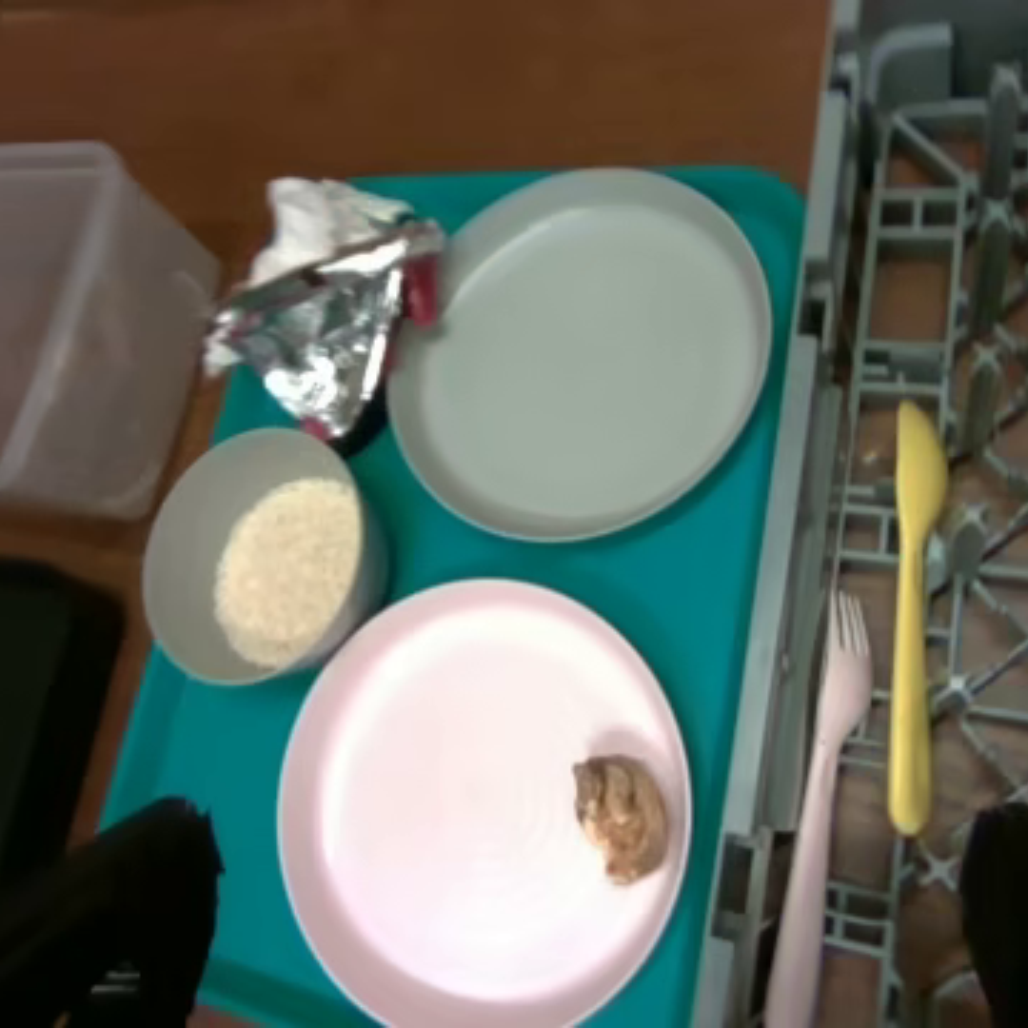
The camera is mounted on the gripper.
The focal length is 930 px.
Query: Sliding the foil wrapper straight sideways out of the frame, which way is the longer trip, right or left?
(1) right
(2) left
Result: (1)
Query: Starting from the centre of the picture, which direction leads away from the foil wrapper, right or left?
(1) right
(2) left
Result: (1)
